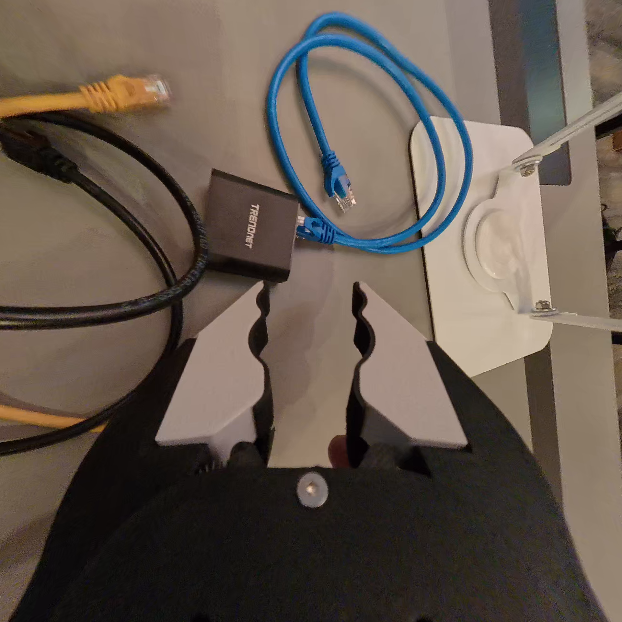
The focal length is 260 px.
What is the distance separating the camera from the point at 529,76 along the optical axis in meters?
0.274

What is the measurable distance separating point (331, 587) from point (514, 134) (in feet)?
1.203

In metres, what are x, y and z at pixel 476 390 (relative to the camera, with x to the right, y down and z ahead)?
(0.047, 0.023, 0.075)

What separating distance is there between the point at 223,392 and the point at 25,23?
20.2 centimetres

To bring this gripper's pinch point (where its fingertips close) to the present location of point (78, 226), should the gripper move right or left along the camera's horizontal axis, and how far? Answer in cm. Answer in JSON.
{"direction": "left", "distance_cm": 11.9}

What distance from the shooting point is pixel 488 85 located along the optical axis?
250 mm

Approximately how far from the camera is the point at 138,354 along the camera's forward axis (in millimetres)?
142

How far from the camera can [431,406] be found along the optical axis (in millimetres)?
70

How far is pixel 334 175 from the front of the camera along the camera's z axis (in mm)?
175

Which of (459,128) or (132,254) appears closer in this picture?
(132,254)

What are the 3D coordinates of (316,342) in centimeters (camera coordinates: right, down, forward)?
(0.4, 2.2, 18.3)

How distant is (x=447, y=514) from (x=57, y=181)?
0.651 feet

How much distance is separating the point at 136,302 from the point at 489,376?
0.290 meters

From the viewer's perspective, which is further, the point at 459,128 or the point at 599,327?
the point at 459,128

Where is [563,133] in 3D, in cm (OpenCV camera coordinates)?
(18.9, -13.3, 19.5)

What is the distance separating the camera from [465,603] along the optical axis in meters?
0.038

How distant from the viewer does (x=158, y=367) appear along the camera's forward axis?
0.141 metres

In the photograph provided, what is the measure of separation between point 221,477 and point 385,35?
0.990 ft

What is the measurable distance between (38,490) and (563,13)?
0.624 m

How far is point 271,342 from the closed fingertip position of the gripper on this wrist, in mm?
48

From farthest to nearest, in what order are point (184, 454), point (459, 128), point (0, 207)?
point (459, 128) > point (0, 207) > point (184, 454)

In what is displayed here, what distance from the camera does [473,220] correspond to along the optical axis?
0.231 m

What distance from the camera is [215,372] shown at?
79mm

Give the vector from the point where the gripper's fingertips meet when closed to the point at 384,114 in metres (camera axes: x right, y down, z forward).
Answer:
(0.057, -0.140, 0.052)

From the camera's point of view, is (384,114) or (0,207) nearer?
(0,207)

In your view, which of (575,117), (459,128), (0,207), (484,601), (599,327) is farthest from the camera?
(575,117)

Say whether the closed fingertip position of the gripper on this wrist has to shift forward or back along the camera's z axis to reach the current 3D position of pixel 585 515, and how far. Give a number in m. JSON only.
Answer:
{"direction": "forward", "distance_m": 0.164}
